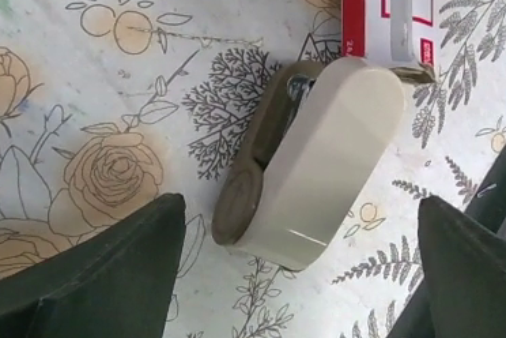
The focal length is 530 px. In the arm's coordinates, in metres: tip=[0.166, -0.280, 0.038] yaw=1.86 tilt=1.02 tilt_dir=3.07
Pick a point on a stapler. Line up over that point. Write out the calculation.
Stapler: pixel (323, 128)
Where the gripper would land: (298, 205)
Offset right in the image ≈ 0.000 m
Offset up in the image ≈ 0.021 m
Image right, in the arm's axes = (cos(yaw), sin(yaw)) = (cos(1.86), sin(1.86)) = (-0.285, 0.958)
Image up, in the arm's axes = (-sin(yaw), cos(yaw)) = (-0.958, -0.285)
Move = offset right × image right + offset up × image up = 0.000 × (-0.285, 0.958) + 0.021 × (-0.958, -0.285) = (-0.020, -0.006) m
New position = tip + move = (0.166, -0.280) + (-0.020, -0.006) = (0.146, -0.286) m
Distance to move = √((-0.020)² + (-0.006)²) = 0.021 m
Lined up before the move (within 0.02 m)? 0.021 ≥ 0.02, so no
